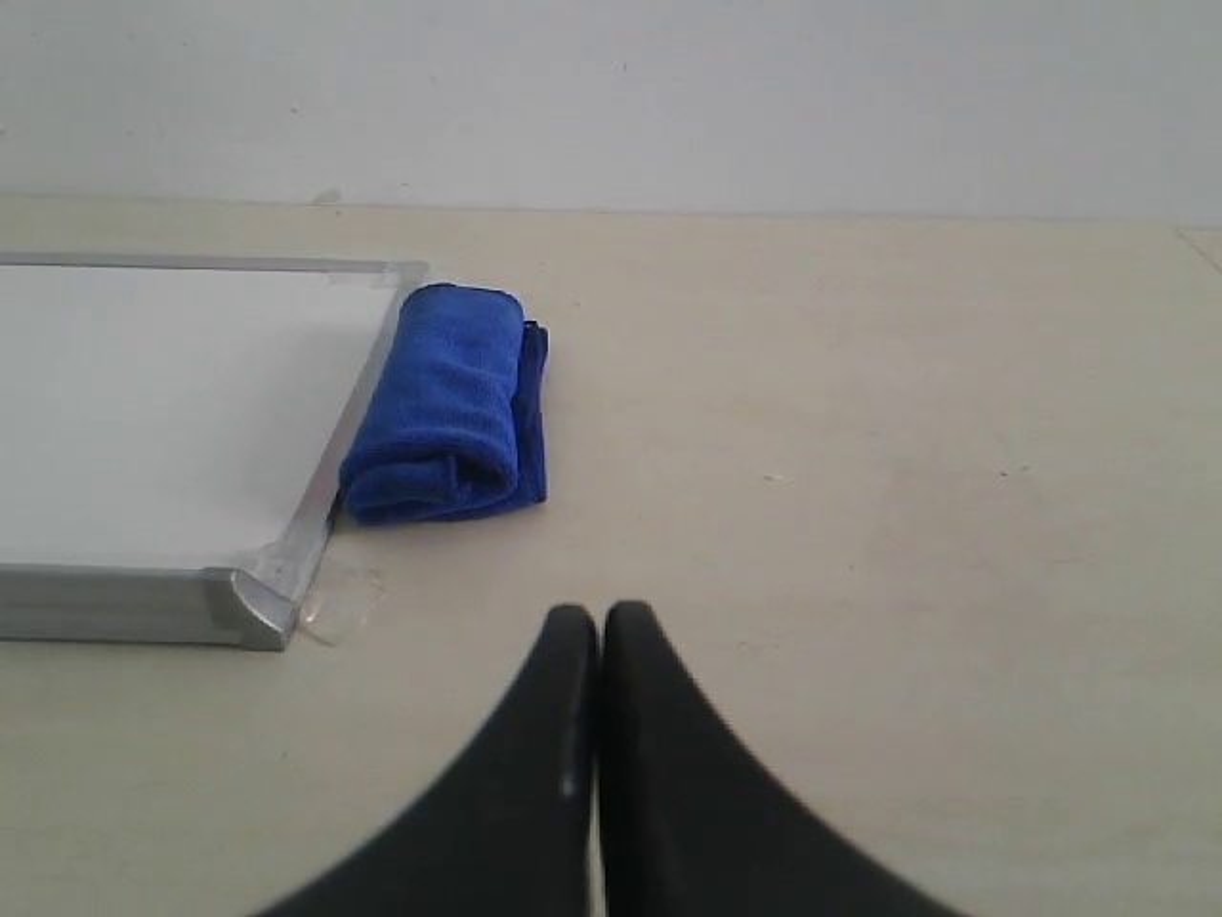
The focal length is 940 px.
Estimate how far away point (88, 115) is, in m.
0.63
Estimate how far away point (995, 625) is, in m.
0.35
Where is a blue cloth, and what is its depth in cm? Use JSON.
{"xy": [443, 402], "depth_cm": 40.5}
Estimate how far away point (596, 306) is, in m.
0.55
